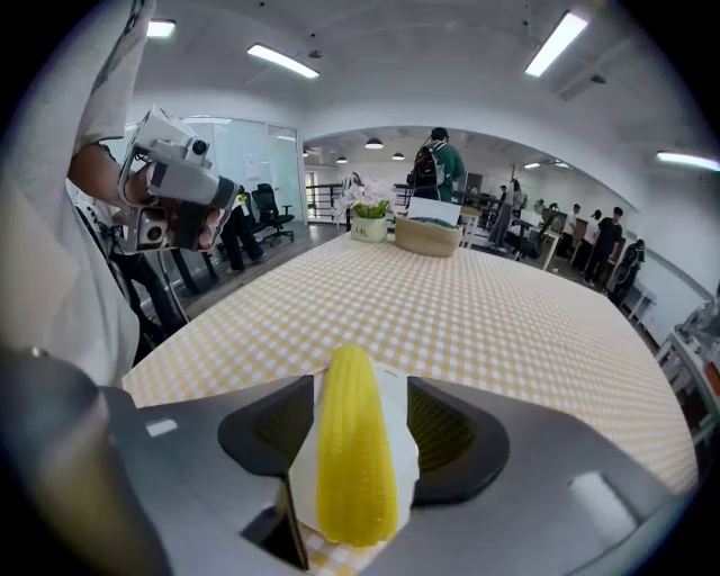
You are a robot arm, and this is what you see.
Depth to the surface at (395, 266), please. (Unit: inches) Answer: 16.0 in
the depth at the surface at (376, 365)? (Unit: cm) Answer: 17.6 cm
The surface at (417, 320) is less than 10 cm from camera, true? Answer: No
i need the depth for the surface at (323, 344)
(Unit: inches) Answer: 8.2 in
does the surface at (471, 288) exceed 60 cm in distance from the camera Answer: No
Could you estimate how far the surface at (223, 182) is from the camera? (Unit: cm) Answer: 9.5 cm
